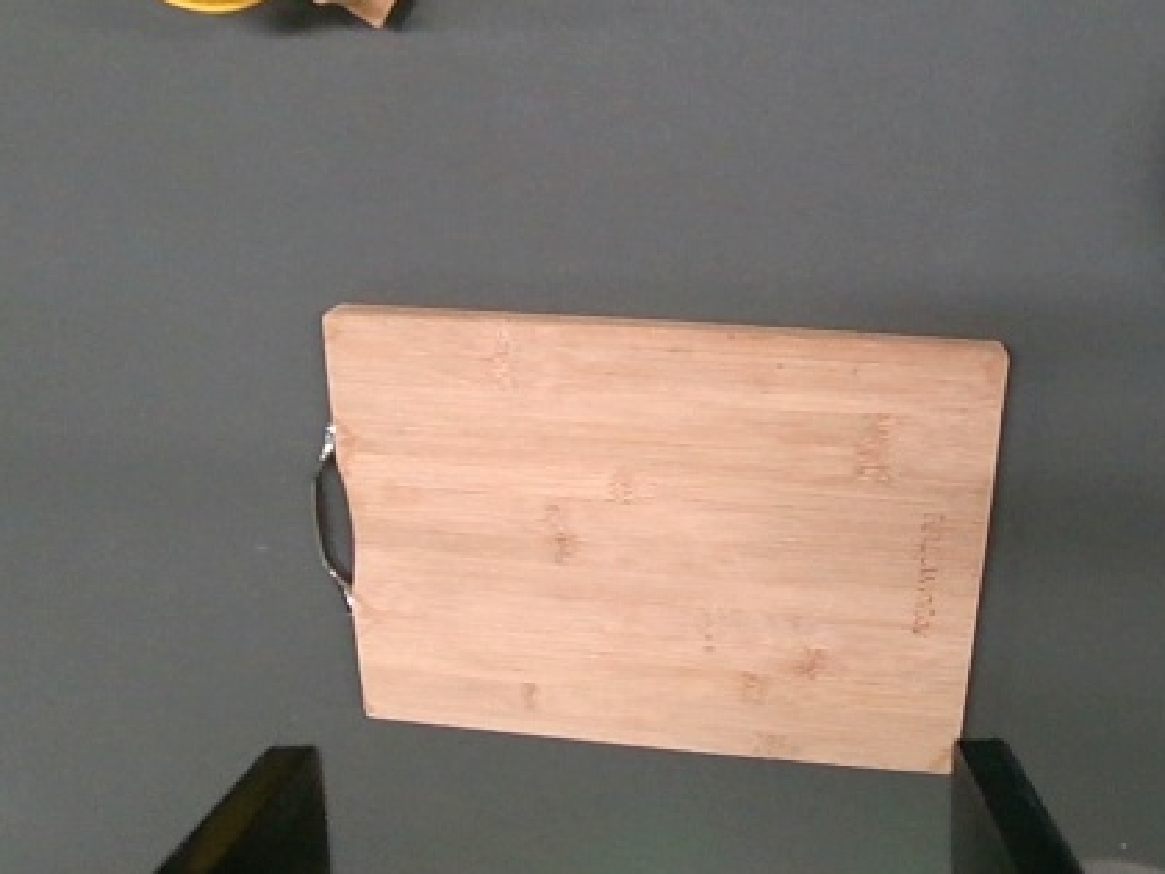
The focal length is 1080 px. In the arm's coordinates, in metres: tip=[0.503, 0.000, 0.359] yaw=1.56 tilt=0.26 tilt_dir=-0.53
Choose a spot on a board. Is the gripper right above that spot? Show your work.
Board: at (656, 534)
Where the gripper would land: (788, 297)
Error right in the picture ≈ -0.067 m
Error up in the picture ≈ -0.121 m
Picture right, in the arm's axes = (cos(yaw), sin(yaw)) = (cos(1.56), sin(1.56)) = (0.011, 1.000)
Picture up, in the arm's axes = (-sin(yaw), cos(yaw)) = (-1.000, 0.011)
Move = error right · picture right + error up · picture up = -0.067 · (0.011, 1.000) + (-0.121) · (-1.000, 0.011) = (0.120, -0.068) m
New position = tip + move = (0.503, 0.000) + (0.120, -0.068) = (0.623, -0.068) m
Distance to move = √(0.120² + (-0.068)²) = 0.138 m
Lined up (within 0.02 m)? 0.138 ≥ 0.02, so no
